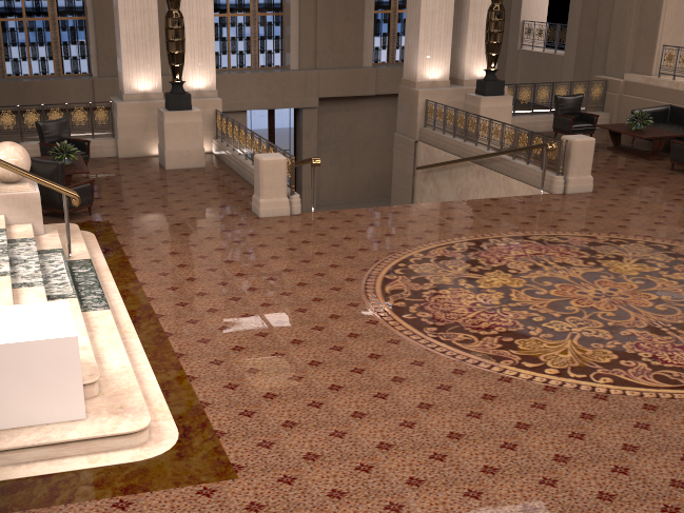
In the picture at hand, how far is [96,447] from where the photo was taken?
651cm

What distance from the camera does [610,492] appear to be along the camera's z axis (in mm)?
6210

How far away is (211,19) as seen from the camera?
1746 centimetres

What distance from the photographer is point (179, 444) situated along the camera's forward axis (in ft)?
21.9

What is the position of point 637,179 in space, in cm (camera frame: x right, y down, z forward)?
(477, -120, 1581)

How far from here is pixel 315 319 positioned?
927 centimetres

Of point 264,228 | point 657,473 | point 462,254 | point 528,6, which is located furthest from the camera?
point 528,6

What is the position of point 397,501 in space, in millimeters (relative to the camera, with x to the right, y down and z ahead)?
(374, 1610, 6004)

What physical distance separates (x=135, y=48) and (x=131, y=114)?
45.0 inches

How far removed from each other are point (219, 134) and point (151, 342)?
970 cm

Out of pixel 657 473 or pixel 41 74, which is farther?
pixel 41 74

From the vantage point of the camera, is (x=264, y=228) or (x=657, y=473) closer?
(x=657, y=473)

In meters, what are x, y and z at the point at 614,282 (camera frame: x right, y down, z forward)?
(3.01, 0.31, 10.60)

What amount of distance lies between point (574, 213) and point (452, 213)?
5.63 ft

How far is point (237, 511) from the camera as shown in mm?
5826

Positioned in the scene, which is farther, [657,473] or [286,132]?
[286,132]

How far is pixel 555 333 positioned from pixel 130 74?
1082cm

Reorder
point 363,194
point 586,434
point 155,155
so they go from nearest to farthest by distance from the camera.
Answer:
1. point 586,434
2. point 155,155
3. point 363,194

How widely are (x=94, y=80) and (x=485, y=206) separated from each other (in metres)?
12.8

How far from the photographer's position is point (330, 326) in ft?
29.9

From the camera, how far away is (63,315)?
6.92 meters

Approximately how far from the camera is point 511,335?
29.5 feet

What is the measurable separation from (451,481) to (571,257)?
581 cm
